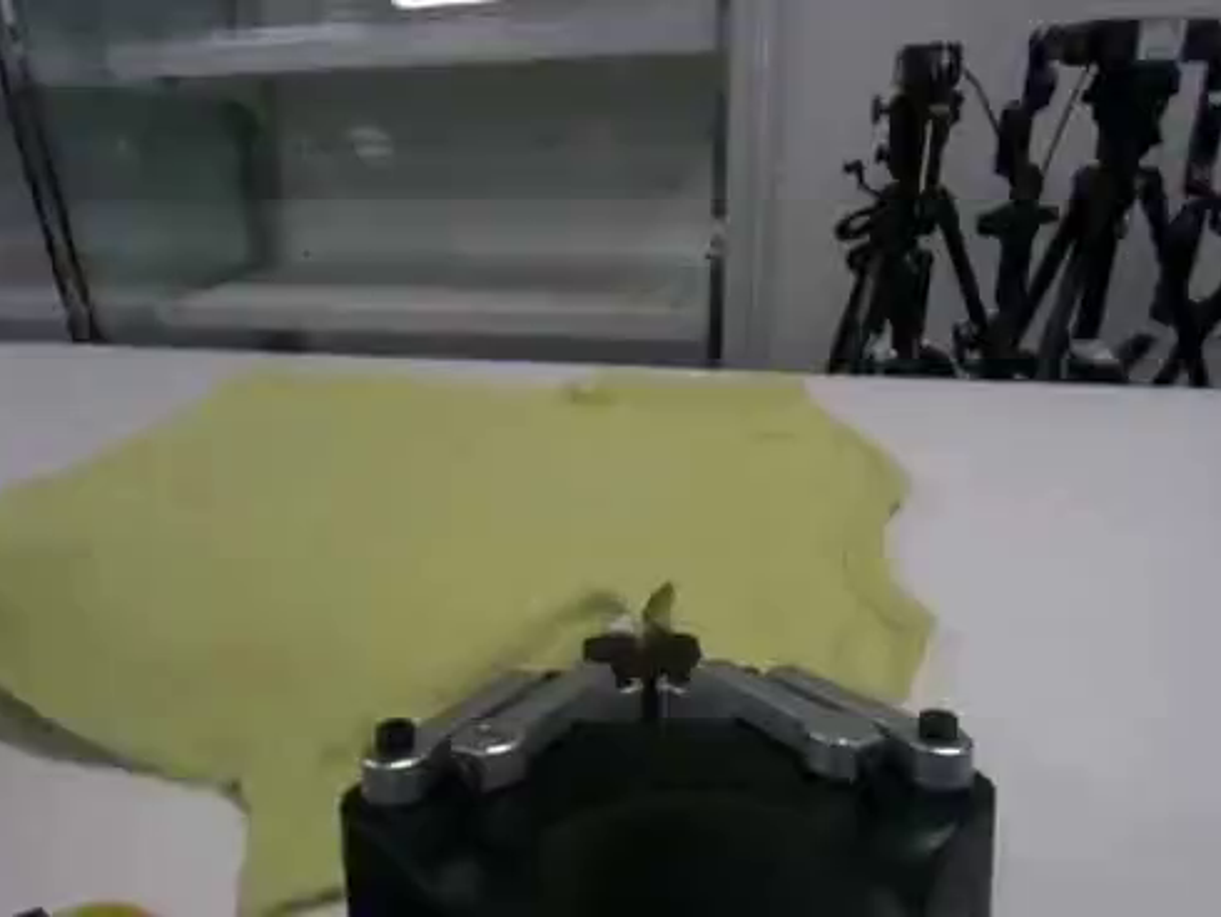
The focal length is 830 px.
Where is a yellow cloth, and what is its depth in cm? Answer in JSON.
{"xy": [352, 541], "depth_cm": 42.8}
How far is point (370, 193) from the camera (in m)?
1.534
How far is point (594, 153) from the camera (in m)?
1.413
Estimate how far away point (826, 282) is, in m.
1.557
